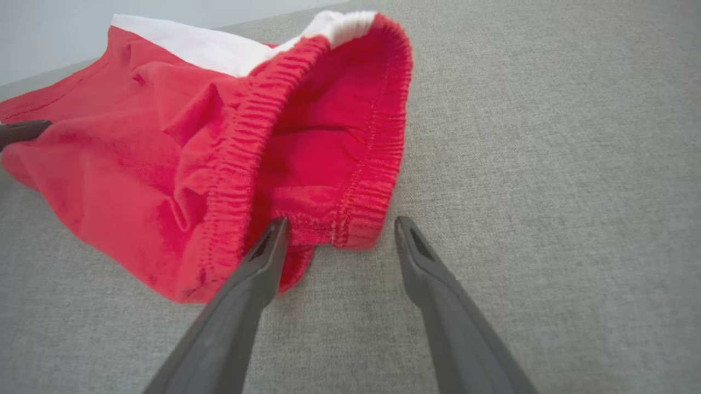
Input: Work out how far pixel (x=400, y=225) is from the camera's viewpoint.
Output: ~96 millimetres
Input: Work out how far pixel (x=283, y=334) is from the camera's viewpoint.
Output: ~104 millimetres
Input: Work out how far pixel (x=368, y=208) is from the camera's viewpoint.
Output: ~104 millimetres
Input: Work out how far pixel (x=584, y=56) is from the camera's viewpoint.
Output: ~160 millimetres
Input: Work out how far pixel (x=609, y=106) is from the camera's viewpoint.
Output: ~136 millimetres
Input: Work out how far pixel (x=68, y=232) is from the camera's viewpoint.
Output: ~142 millimetres
